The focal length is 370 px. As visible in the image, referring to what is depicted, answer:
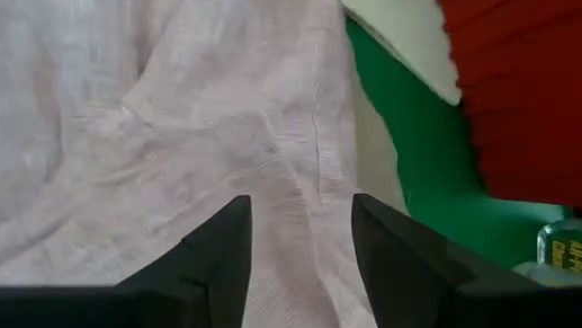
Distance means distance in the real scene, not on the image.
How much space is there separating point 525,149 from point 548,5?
0.128 meters

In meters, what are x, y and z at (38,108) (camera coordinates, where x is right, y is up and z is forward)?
(-0.184, 0.040, 0.253)

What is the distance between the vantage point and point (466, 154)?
0.426m

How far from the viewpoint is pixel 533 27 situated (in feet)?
1.054

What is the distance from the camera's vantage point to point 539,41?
320 millimetres

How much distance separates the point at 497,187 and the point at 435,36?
0.177m

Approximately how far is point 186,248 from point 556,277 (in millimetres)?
456

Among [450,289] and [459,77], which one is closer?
[450,289]

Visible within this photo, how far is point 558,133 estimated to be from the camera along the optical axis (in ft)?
1.074

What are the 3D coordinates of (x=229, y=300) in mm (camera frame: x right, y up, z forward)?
(-13, -28, 74)

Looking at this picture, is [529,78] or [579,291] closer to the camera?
[579,291]

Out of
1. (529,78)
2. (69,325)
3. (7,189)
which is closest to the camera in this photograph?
(69,325)

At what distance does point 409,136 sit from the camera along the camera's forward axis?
0.398 m

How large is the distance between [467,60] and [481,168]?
0.394ft

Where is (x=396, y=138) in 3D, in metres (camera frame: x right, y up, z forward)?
(0.110, 0.027, 0.393)

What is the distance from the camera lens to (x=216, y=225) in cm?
8.3

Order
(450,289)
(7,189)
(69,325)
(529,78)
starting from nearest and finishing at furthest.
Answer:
(69,325) < (450,289) < (7,189) < (529,78)

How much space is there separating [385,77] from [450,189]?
0.143 metres

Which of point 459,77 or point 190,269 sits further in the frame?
point 459,77

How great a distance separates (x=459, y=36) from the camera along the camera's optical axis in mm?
397

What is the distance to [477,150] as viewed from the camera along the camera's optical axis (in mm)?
421

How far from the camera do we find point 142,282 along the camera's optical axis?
0.193 ft
